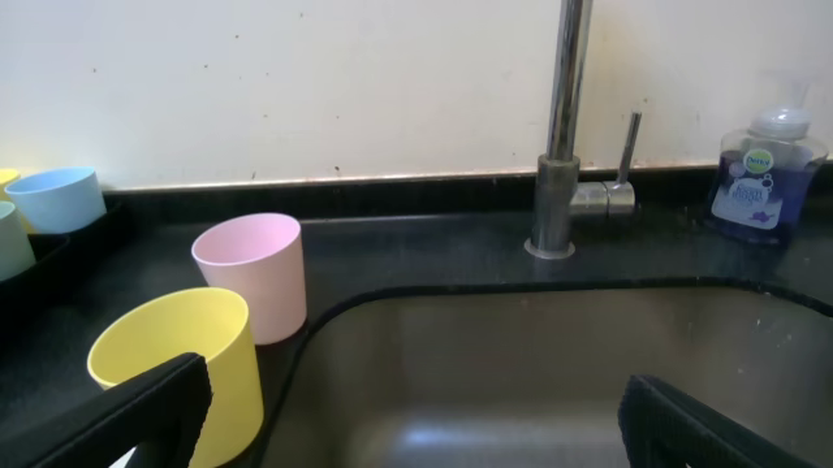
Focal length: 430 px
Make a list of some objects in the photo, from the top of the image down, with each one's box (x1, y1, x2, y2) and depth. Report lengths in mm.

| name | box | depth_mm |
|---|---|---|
| metal faucet | [525, 0, 642, 260] | 380 |
| soap dispenser bottle | [704, 107, 828, 244] | 391 |
| light blue cup | [5, 166, 105, 234] | 431 |
| black tray | [0, 204, 134, 335] | 407 |
| pink cup | [191, 213, 306, 344] | 286 |
| yellow cup | [87, 287, 263, 468] | 260 |
| metal sink | [264, 289, 833, 468] | 429 |

